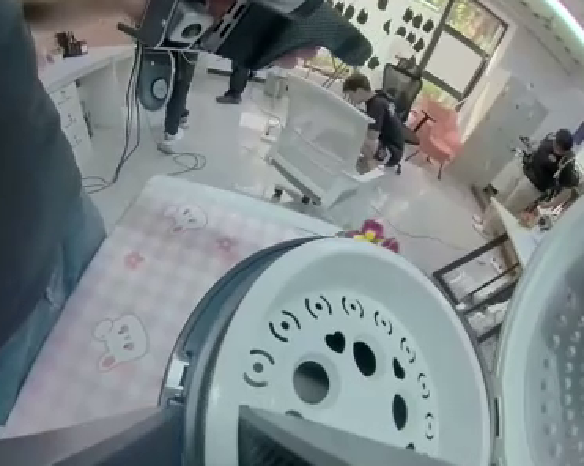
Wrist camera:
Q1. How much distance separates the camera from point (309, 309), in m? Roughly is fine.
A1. 0.15 m

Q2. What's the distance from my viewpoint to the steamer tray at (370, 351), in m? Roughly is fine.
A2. 0.16 m

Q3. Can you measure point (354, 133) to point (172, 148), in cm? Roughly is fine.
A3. 166 cm

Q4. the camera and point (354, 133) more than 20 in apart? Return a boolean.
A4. True

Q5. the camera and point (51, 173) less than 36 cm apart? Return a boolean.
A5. True

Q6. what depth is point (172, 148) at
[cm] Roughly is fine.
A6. 200 cm

